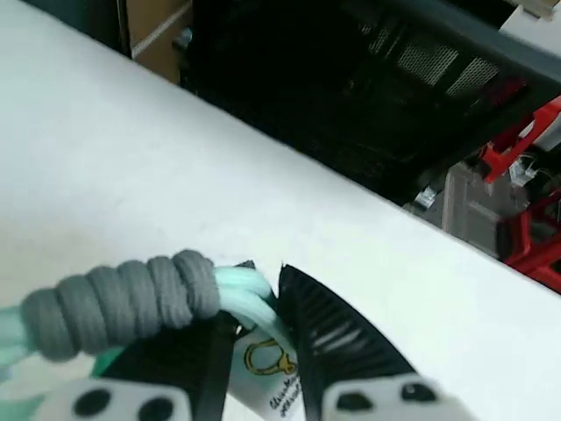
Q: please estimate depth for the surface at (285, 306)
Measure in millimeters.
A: Its depth is about 118 mm.
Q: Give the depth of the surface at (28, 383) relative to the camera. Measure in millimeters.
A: I'd say 248 mm.
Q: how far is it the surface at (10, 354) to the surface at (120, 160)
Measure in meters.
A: About 0.301 m apart.
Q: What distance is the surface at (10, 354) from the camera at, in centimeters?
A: Its depth is about 8.8 cm.
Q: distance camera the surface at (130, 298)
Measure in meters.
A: Approximately 0.094 m.
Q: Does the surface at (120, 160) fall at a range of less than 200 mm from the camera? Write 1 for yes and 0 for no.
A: 0
